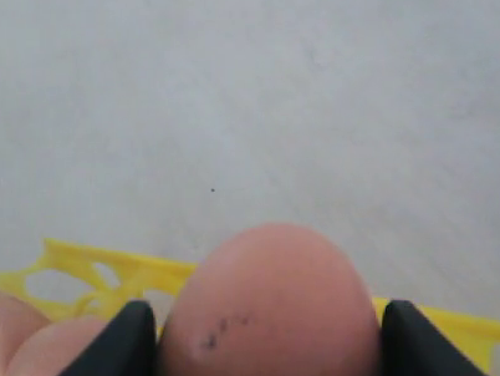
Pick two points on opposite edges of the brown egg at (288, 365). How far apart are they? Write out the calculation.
True size ≈ 3.7 cm
Endpoints: (157, 362), (380, 368)
Apparent size = √((380 − 157)² + (368 − 362)²) = 223 px
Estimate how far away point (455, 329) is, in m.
0.19
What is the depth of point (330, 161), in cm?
25.7
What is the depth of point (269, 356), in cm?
9.3
